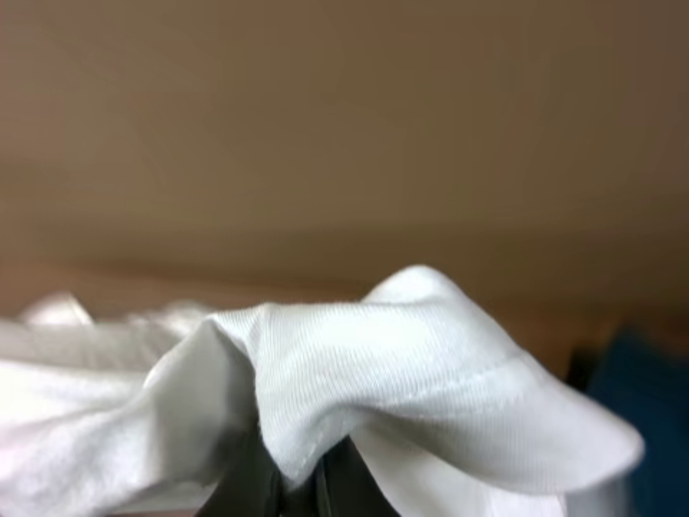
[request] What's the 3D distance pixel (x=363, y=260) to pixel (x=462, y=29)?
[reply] Roughly 23.9 cm.
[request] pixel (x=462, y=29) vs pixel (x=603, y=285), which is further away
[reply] Pixel (x=603, y=285).
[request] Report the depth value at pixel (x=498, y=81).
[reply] Roughly 21.9 cm.
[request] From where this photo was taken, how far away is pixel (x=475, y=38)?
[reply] Roughly 20.1 cm.
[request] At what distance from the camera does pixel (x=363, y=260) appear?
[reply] Roughly 41.4 cm.
